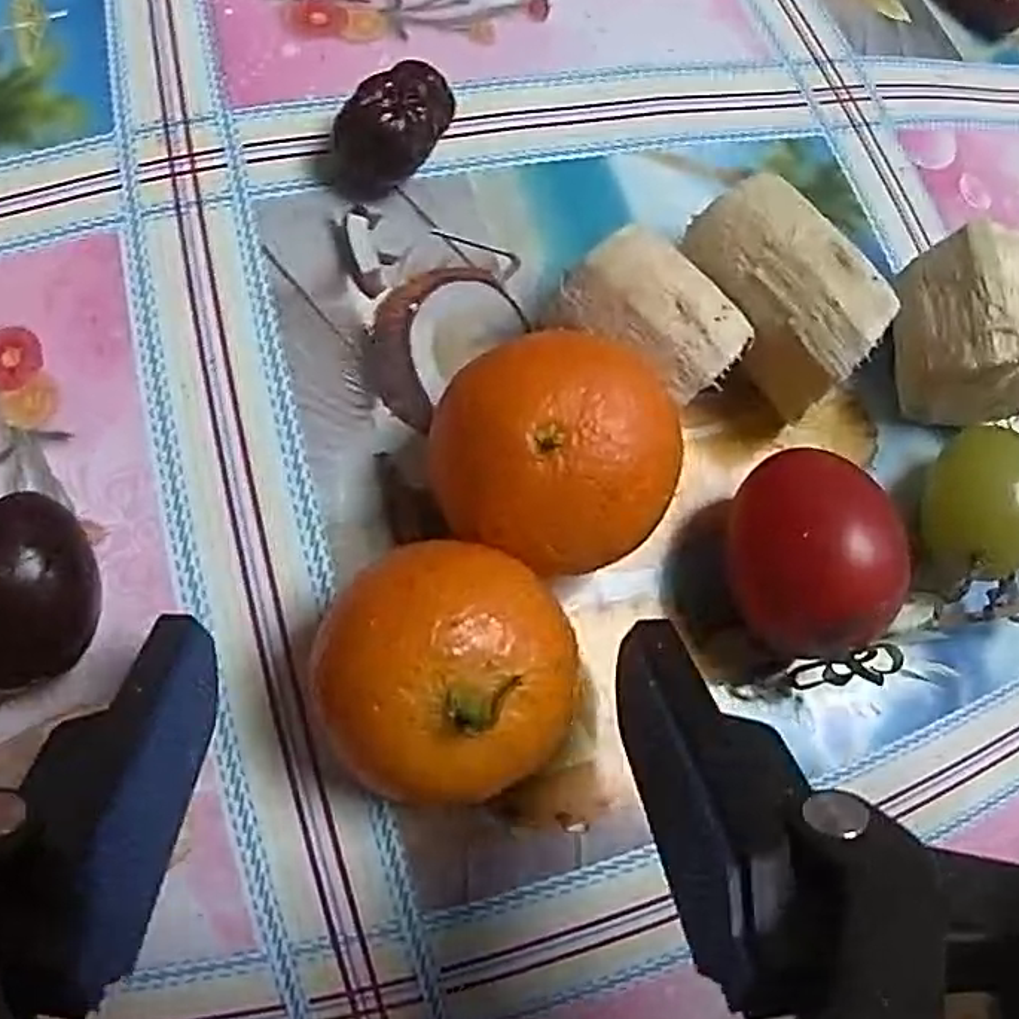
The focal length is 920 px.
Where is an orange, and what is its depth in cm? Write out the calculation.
Pixel: (558, 444)
Opposite edges: (446, 395), (668, 502)
Apparent size = √((668 − 446)² + (502 − 395)²) = 246 px
Physical size ≈ 3.3 cm
Distance from the camera = focal length × physical size / apparent size = 920 × 3.3 / 246 = 12.3 cm
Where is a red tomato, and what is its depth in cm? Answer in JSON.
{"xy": [814, 531], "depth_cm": 12.1}
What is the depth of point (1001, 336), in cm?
13.2
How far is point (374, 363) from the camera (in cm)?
15.0
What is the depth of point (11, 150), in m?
0.16
